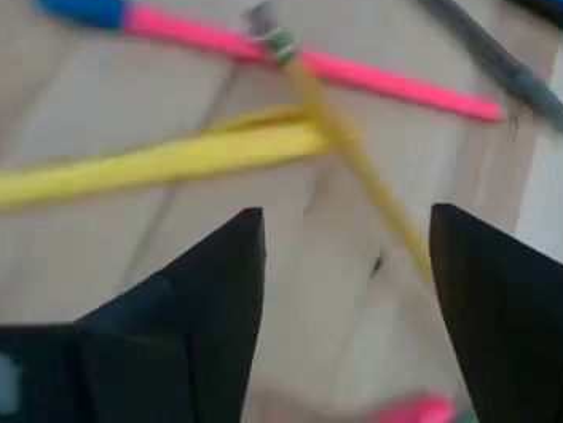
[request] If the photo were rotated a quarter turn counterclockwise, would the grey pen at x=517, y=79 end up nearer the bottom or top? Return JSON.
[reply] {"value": "top"}
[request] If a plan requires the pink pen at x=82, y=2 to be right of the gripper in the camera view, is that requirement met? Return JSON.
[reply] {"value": "no"}
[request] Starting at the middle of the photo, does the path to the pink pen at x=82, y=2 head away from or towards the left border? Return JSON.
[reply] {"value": "towards"}
